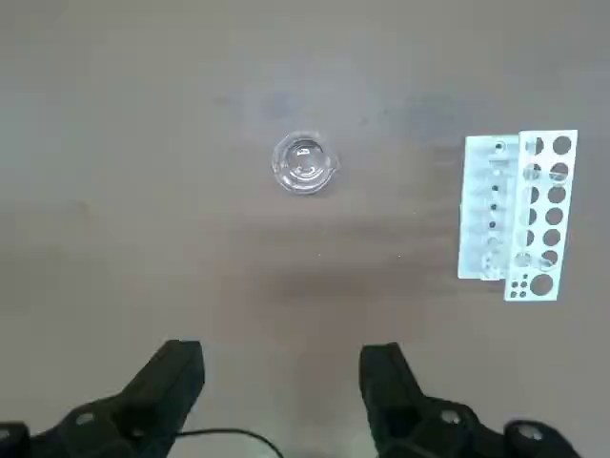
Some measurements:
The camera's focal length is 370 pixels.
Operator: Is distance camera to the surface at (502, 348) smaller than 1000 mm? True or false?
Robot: True.
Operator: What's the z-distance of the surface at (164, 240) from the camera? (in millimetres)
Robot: 592
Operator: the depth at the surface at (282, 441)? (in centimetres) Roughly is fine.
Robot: 66
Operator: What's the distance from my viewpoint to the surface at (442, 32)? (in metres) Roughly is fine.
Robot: 0.52
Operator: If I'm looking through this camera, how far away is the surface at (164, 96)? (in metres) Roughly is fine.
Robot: 0.55
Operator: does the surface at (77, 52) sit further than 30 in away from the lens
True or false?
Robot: False.
